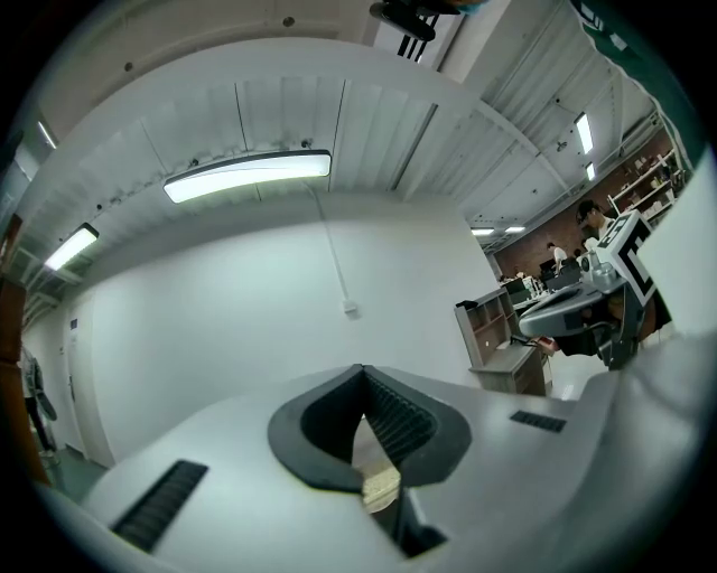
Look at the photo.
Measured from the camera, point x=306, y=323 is 115 centimetres away.
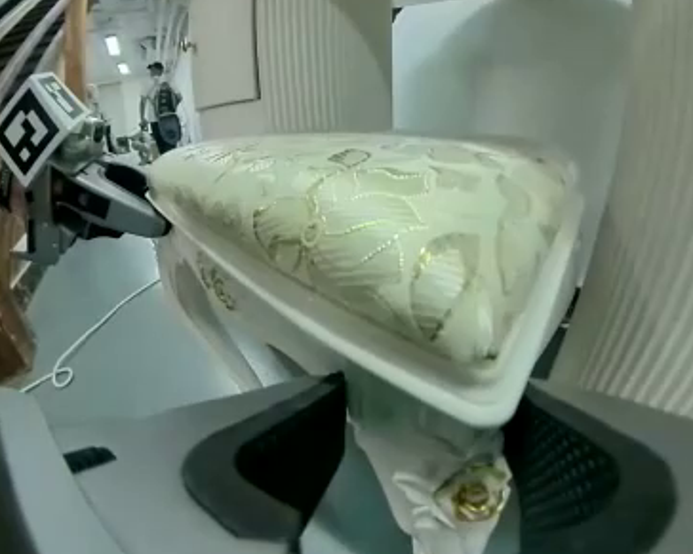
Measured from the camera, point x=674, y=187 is 11 centimetres away.
